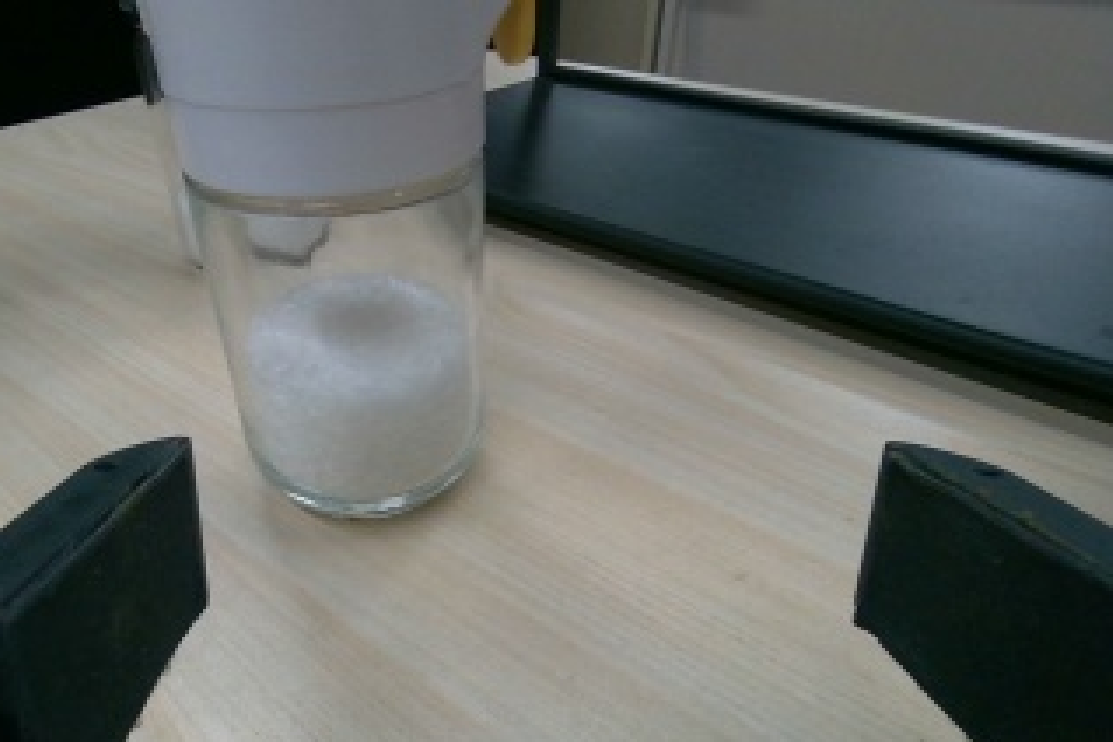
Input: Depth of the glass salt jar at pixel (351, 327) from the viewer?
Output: About 148 millimeters.
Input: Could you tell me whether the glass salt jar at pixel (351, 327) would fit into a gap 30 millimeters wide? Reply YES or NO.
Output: NO.
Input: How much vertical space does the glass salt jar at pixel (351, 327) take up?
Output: It stands 79 millimeters high.
